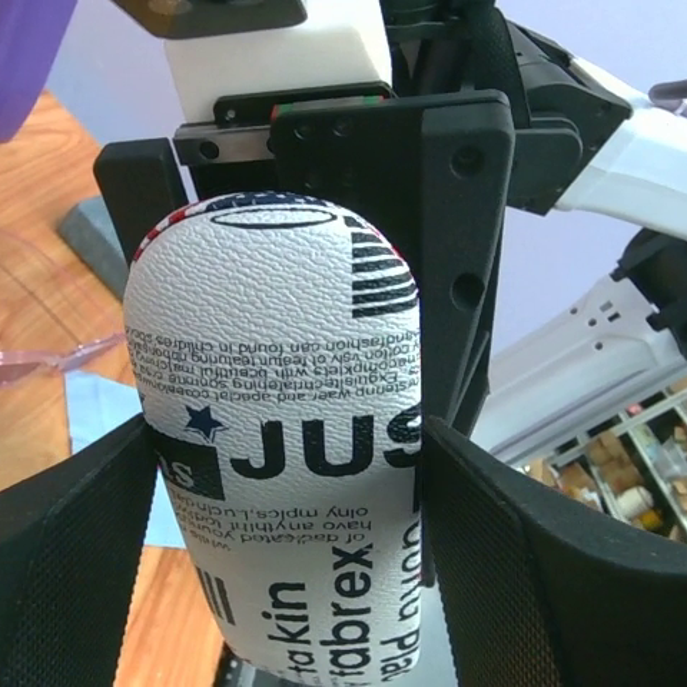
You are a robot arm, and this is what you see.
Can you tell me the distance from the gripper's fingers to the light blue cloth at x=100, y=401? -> 34.6 centimetres away.
